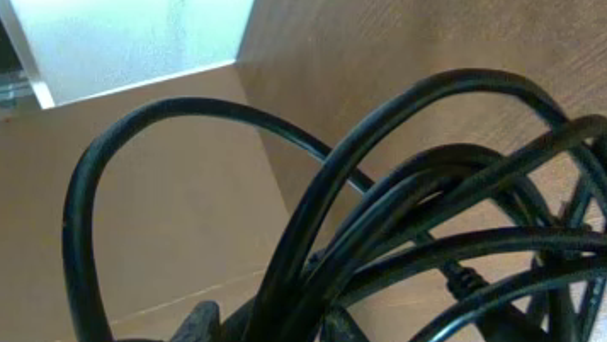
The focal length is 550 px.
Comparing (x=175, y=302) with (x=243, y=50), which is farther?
(x=243, y=50)

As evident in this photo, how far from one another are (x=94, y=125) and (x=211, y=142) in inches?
8.63

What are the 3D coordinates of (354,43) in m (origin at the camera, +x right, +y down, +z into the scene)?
(0.059, -0.150, 0.642)

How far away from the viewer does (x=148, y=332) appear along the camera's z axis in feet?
3.055

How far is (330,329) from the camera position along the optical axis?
0.281 feet

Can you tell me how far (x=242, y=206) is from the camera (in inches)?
40.43

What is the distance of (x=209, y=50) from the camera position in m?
1.023

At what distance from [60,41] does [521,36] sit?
0.682 meters

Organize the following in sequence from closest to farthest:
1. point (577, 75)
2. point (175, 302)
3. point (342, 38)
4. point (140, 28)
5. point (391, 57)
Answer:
1. point (577, 75)
2. point (391, 57)
3. point (342, 38)
4. point (140, 28)
5. point (175, 302)

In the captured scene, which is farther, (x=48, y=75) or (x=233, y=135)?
(x=233, y=135)

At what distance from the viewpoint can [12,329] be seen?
0.885 metres

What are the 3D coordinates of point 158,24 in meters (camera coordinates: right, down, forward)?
(-0.236, -0.238, 0.874)

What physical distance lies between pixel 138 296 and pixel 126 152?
0.848 ft

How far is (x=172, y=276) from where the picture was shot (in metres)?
0.965

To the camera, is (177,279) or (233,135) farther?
(233,135)

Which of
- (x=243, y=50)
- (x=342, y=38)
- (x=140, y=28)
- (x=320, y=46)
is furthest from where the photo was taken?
(x=243, y=50)

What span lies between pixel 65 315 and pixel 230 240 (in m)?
0.299

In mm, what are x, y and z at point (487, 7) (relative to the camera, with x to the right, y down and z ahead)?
(143, -128, 430)

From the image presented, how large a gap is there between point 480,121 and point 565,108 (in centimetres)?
9.5

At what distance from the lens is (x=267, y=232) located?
3.364 ft

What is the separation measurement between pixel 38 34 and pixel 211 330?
0.824m

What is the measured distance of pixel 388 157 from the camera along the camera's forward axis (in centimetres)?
64.8

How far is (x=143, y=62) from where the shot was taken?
3.196ft
